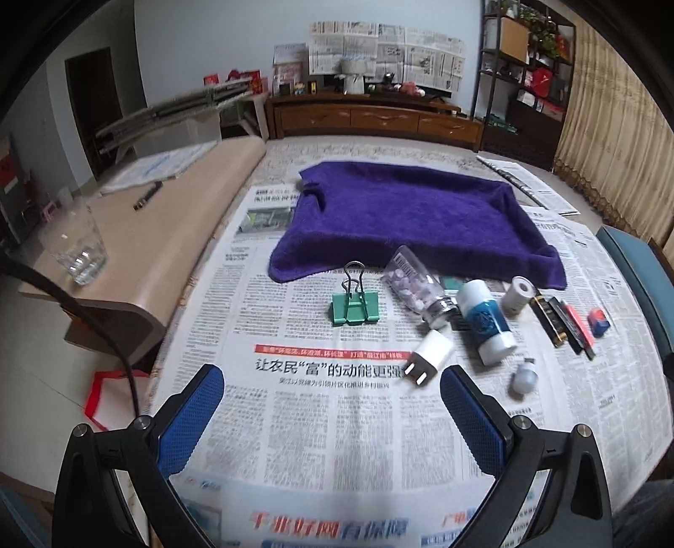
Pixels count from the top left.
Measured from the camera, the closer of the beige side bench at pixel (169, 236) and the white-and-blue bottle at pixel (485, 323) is the white-and-blue bottle.
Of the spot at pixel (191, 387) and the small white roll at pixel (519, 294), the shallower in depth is the spot at pixel (191, 387).
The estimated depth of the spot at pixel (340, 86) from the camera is 157.2cm.
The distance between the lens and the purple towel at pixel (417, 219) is 33.0cm.
